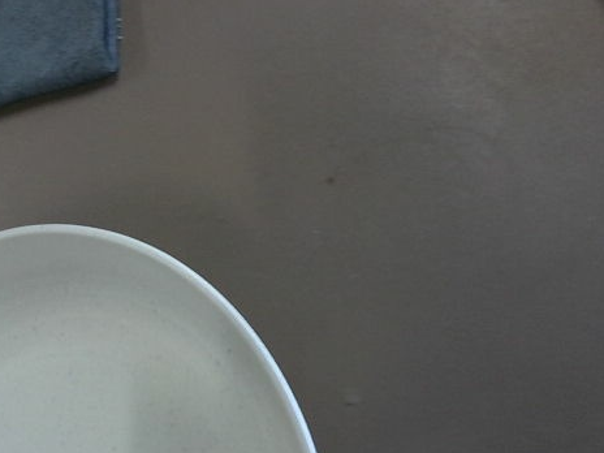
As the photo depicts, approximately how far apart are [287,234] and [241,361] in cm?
9.0

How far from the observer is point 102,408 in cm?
20.0

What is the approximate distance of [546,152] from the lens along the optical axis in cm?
24.4

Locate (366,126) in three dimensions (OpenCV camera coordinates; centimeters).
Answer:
(2.9, -4.4, 27.0)

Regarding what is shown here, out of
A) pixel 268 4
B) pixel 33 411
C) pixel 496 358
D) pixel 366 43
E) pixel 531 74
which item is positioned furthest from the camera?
pixel 268 4

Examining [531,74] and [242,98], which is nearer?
[531,74]

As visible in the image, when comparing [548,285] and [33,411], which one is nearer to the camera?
[33,411]

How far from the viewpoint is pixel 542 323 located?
22.8cm

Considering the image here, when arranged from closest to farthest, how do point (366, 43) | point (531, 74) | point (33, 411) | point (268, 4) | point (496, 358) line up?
point (33, 411)
point (496, 358)
point (531, 74)
point (366, 43)
point (268, 4)

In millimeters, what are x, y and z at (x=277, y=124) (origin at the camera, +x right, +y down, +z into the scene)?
(-11, -48, 283)

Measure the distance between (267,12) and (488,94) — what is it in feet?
0.383

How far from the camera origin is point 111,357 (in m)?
0.202

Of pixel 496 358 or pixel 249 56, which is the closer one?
pixel 496 358

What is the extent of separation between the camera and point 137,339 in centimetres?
20.0

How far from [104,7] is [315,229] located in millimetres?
174

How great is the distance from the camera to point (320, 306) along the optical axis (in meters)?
0.254

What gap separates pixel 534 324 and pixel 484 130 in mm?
81

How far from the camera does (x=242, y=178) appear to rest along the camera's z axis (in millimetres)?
281

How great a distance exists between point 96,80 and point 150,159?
0.062 metres

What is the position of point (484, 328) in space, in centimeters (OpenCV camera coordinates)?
(7.0, 3.9, 23.3)

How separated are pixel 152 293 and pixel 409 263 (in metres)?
0.106

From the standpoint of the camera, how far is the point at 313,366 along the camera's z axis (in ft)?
0.815

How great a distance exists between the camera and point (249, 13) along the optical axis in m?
0.304
